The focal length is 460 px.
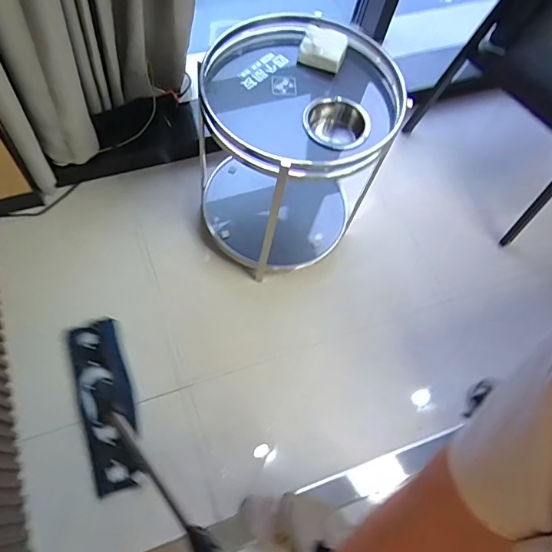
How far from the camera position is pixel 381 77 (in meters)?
1.086

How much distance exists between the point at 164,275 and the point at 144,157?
45.2cm

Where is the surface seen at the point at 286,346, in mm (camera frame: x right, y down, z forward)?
(28, 201, 1311)

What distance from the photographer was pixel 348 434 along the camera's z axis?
127.1cm

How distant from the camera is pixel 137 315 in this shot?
1284 millimetres

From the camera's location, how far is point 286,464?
4.010 ft

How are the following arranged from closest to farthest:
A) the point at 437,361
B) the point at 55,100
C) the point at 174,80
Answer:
1. the point at 55,100
2. the point at 437,361
3. the point at 174,80

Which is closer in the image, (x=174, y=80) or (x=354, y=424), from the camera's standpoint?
(x=354, y=424)

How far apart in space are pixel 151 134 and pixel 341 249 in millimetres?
736

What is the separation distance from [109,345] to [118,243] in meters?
0.352

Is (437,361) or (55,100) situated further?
(437,361)

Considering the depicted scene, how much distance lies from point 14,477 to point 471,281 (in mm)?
1342

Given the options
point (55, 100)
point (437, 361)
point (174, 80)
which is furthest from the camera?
point (174, 80)

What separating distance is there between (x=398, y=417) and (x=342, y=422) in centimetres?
15.3

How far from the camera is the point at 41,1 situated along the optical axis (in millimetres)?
965

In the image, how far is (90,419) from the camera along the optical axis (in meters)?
1.145

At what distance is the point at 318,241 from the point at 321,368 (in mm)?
362

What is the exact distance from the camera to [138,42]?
1326 millimetres

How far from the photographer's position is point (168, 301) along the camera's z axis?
1.312 meters

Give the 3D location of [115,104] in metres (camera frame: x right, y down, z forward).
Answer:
(-0.529, -0.566, 1.451)

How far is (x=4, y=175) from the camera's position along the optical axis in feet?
4.002

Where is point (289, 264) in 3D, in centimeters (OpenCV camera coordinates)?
(3.8, -3.4, 135.1)

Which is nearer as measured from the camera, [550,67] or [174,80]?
[550,67]
